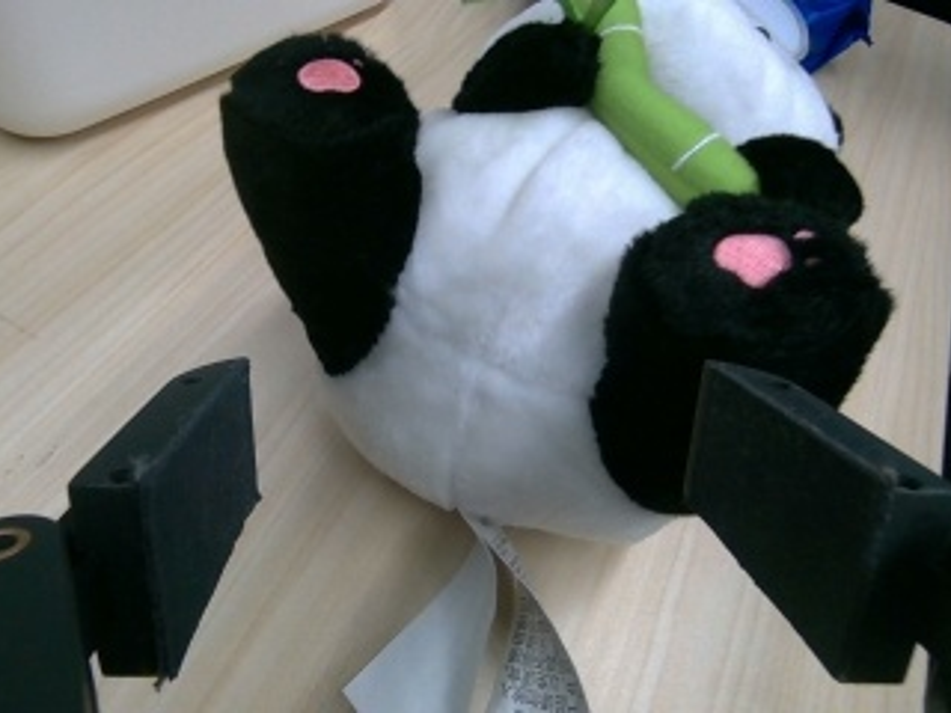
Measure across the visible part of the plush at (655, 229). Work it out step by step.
Actual size ≈ 14.4 cm
Opposite edges: (306, 336), (846, 172)
Apparent size = sqrt((846 - 306)^2 + (336 - 172)^2) = 564 px
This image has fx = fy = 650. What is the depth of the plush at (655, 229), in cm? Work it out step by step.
Distance = focal length * actual size / apparent size = 650 * 14.4 / 564 = 16.6 cm
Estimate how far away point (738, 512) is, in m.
0.09
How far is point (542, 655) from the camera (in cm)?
19.2
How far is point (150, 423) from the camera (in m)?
0.08
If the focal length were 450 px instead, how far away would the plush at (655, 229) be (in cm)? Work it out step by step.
Distance = focal length * actual size / apparent size = 450 * 14.4 / 564 = 11.5 cm
